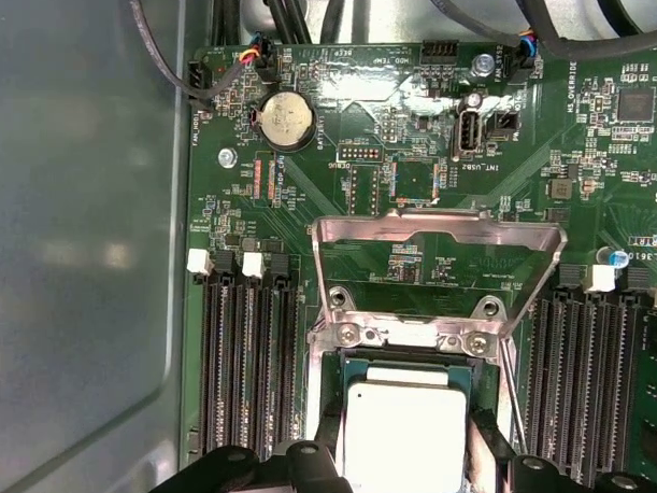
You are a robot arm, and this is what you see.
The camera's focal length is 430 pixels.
**Tell me the distance from the viewpoint to the chip near [403, 428].
A. 14.8 cm B. 24.8 cm**
A

**Tell me the distance from the viewpoint to the surface at [87, 136].
A. 11.5 cm B. 23.4 cm**
A

**Tell me the distance from the viewpoint to the socket near [408, 362].
A. 7.7 cm B. 15.7 cm C. 3.7 cm D. 1.8 cm**
B

**Tell me the distance from the viewpoint to the surface at [388, 185].
A. 28.2 cm B. 15.9 cm C. 5.1 cm D. 9.0 cm**
B

